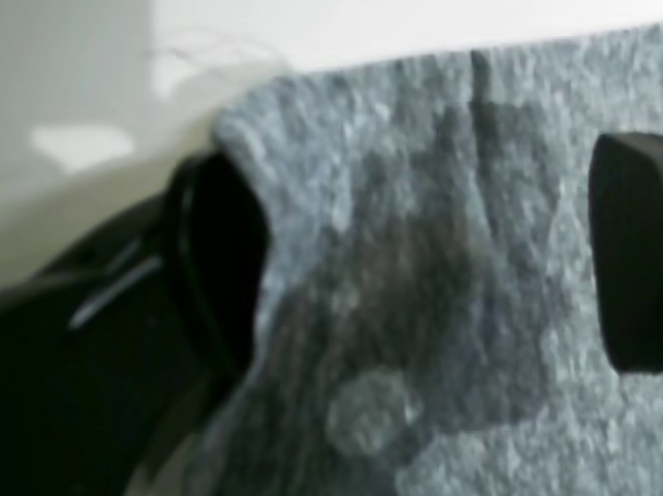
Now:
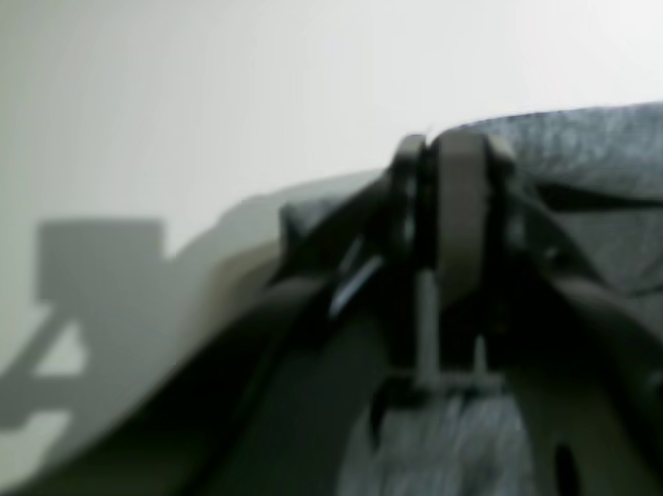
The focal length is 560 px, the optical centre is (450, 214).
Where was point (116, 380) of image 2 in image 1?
out of view
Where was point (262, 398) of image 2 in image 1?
on the gripper
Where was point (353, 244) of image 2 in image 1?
on the gripper
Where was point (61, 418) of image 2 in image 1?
out of view
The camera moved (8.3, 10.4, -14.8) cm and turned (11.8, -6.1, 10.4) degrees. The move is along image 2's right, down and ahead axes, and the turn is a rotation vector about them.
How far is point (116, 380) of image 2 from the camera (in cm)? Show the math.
Match in image 1: out of view, so can't triangulate
Depth by eye ≈ 22.4 cm
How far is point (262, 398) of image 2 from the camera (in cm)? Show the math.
Match in image 1: it moves with the camera, so can't triangulate
Depth by eye ≈ 6.0 cm
